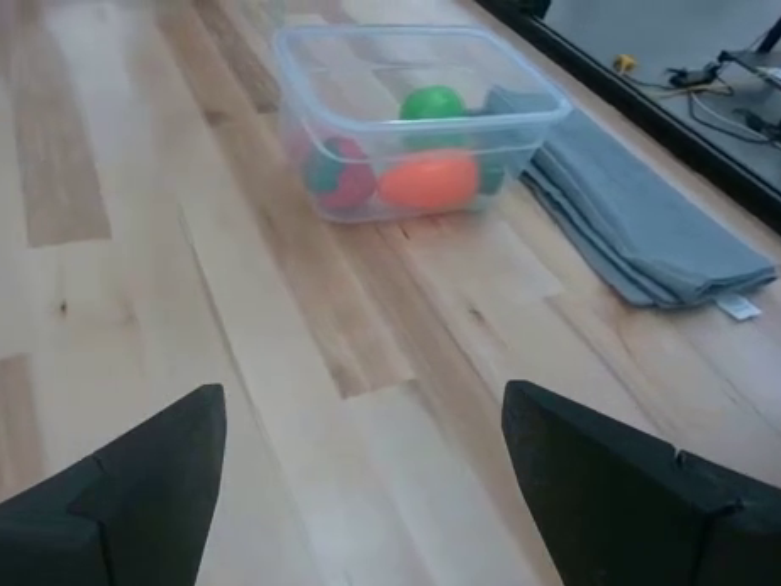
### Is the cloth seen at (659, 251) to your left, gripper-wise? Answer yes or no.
No.

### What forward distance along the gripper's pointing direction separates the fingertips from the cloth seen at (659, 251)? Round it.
27cm in the pointing direction.

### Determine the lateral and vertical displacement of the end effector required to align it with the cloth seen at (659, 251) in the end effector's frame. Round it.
It's 23cm to the right and 4cm down in the gripper's frame.

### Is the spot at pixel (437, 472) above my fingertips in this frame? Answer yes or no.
No.

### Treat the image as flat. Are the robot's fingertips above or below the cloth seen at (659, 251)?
The robot's fingertips appear below the cloth seen at (659, 251) in the image.

